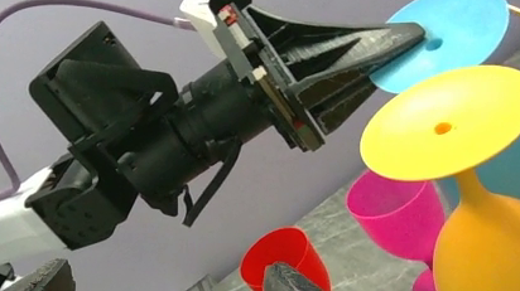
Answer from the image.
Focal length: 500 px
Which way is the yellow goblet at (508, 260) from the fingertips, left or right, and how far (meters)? 0.163 meters right
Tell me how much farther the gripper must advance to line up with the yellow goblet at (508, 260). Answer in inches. About 2.2 inches
